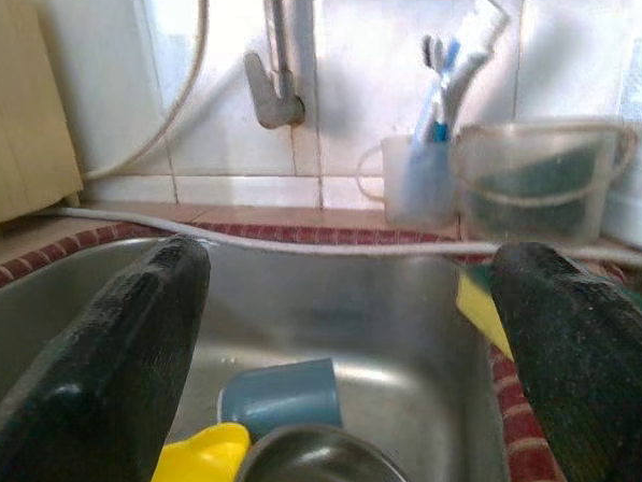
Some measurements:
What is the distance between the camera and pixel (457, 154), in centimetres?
34.6 cm.
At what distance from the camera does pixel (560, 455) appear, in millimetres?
75 mm.
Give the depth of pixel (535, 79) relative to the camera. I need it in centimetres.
38.1 cm.
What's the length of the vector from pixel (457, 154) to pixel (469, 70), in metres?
0.063 m.
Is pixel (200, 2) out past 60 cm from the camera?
No.
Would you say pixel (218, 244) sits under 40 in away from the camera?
Yes.
